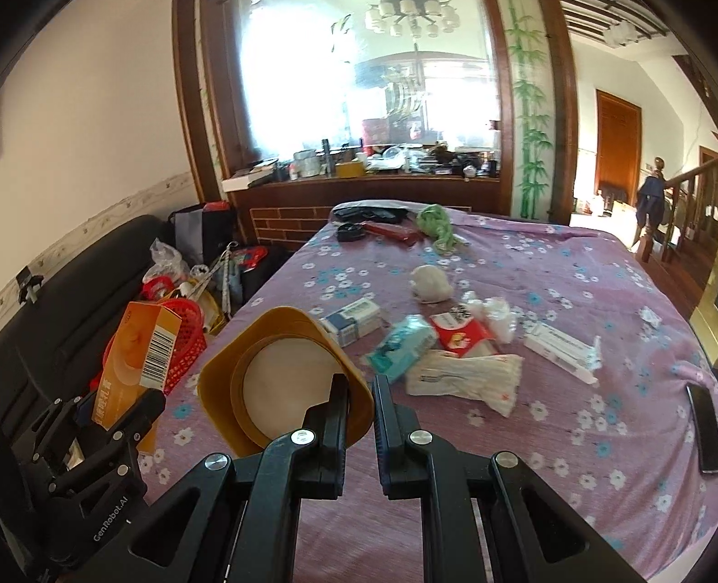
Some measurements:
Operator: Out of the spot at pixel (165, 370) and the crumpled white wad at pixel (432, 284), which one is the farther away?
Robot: The crumpled white wad at pixel (432, 284).
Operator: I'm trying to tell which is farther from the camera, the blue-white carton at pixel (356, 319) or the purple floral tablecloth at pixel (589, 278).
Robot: The purple floral tablecloth.
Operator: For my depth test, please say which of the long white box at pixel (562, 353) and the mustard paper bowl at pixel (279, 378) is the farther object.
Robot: The long white box.
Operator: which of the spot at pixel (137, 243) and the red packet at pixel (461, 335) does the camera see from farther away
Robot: The spot at pixel (137, 243).
